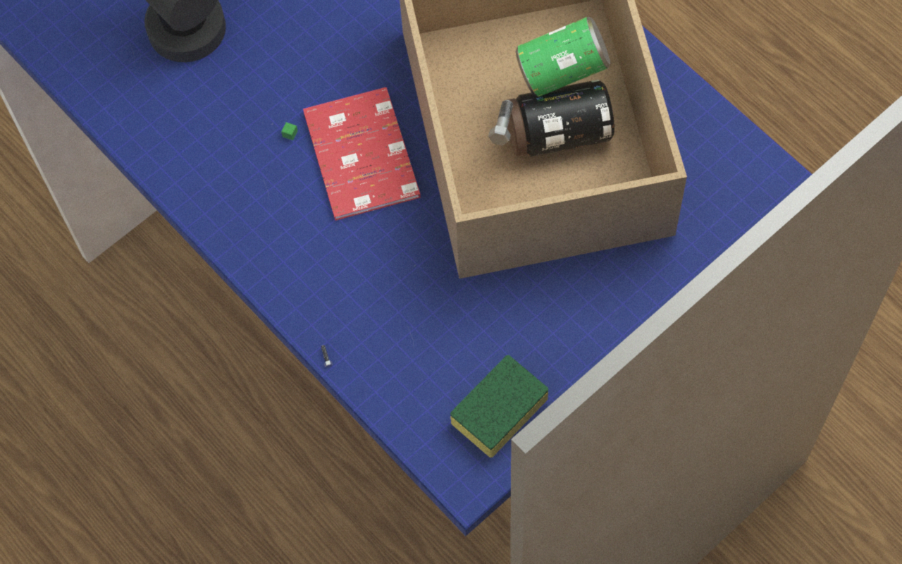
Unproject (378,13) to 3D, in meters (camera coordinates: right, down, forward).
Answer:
(-0.106, -0.389, 2.574)

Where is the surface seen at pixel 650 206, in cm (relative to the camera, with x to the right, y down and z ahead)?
(26.1, -9.8, 231.5)

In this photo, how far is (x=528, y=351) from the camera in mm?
2348

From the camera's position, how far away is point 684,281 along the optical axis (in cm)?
238.4

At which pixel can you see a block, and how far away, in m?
(289,131), 2.478 m

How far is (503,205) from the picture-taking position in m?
2.436

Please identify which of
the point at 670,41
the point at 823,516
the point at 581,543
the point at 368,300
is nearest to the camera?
the point at 581,543

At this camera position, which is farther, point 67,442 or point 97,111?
point 67,442

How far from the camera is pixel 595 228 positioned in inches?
92.08

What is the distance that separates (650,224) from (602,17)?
363mm

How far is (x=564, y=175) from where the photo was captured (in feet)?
8.044

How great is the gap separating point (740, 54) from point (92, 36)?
1483 mm

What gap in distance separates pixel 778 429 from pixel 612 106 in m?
0.586

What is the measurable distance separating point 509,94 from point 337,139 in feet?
0.822

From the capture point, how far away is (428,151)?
247.7 cm

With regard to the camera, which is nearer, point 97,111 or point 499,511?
point 97,111

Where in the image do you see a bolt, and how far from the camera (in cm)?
(502, 123), 237.1 cm

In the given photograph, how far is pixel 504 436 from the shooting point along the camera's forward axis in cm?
226.3

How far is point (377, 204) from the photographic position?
243.2cm
